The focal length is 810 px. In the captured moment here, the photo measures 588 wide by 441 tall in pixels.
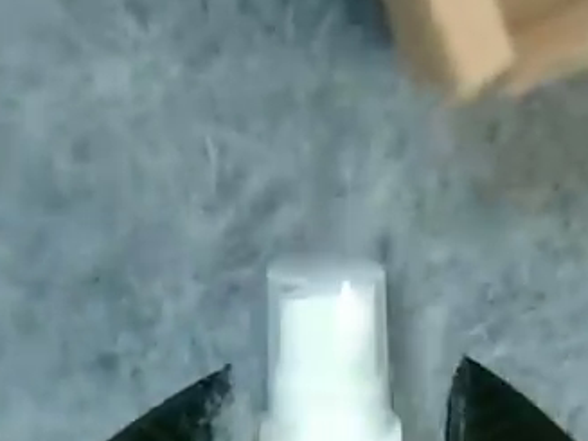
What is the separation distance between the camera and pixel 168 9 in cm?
11.8

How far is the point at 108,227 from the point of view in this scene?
0.13m

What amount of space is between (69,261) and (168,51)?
0.120ft

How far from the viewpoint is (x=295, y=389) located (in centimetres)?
11.6

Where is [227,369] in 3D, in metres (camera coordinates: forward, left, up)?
(0.132, 0.011, -0.024)

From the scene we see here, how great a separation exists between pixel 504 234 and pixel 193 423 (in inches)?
2.17

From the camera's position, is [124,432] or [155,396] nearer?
[124,432]

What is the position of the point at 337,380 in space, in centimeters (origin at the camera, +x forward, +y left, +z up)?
(11.5, -0.6, -2.3)

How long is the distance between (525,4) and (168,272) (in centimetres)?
6.6

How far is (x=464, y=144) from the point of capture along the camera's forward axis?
12.3 cm

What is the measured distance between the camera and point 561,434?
109mm

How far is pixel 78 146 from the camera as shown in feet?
0.41

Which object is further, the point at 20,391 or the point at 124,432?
the point at 20,391

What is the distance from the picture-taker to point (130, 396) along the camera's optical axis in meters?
0.13

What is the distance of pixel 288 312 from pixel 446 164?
0.03 metres

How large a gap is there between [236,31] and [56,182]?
36mm

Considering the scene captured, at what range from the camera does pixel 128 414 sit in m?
0.13

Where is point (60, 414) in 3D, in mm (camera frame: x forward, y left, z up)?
(134, 39, -33)

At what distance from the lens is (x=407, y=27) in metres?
0.10
